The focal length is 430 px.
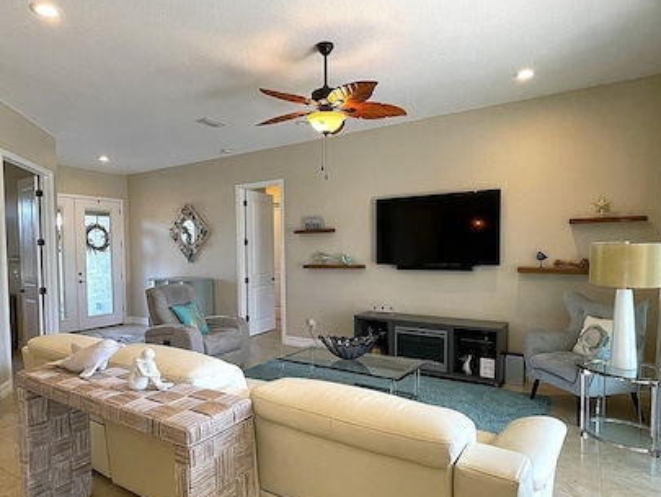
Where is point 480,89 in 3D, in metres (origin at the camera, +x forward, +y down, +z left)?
(3.98, -1.38, -1.29)

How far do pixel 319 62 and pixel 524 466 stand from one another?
290cm

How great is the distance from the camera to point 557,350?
12.1 ft

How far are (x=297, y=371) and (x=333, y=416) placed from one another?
3.03m

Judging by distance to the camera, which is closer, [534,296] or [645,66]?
[645,66]

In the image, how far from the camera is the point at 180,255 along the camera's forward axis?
274 inches

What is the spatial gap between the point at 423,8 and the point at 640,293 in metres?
3.05

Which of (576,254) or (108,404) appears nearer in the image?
(108,404)

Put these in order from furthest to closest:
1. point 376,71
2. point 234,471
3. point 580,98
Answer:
point 580,98 > point 376,71 > point 234,471

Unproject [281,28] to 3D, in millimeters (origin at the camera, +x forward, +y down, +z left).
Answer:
(2719, -1337, 316)

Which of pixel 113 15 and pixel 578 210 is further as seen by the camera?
pixel 578 210

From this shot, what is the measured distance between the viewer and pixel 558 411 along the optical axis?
11.5 ft

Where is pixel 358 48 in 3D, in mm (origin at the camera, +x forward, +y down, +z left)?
(3026, -1340, -169)

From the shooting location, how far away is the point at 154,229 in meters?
7.22

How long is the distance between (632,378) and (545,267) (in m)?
1.58

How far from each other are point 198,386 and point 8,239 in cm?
564

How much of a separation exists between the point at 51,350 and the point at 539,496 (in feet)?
7.87

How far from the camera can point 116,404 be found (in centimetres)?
147

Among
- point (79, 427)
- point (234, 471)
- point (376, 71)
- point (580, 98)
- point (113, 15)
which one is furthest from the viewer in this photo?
point (580, 98)

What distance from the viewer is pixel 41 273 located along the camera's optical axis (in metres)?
4.61

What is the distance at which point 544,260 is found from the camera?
14.0 ft

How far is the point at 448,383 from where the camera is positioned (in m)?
4.20

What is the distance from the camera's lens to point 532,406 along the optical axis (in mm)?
3588
